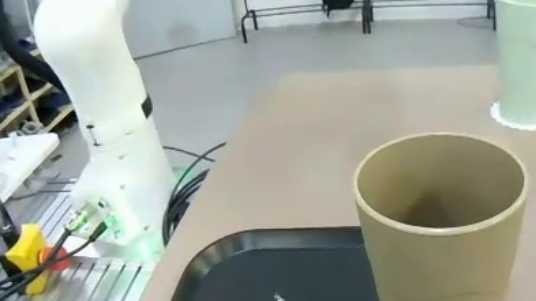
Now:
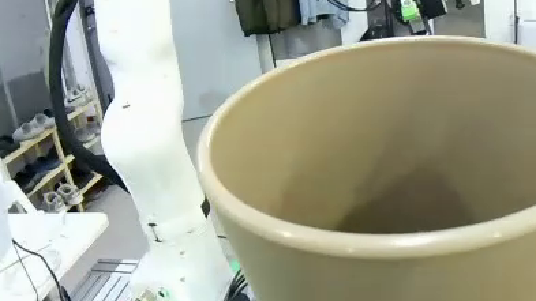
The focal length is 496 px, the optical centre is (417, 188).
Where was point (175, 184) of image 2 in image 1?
[113, 80]
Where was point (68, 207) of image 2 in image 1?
hidden
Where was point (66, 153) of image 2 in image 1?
[31, 90]
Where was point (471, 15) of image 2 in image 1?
out of view
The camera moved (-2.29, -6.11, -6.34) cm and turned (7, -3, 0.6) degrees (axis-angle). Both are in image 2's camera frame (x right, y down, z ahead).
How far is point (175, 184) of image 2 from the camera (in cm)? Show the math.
In image 1: (113, 80)
Lens distortion: too large to triangulate
Depth by eye ~ 63.9 cm
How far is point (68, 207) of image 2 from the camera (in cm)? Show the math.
In image 1: hidden, so can't triangulate
Depth by eye ~ 244.9 cm
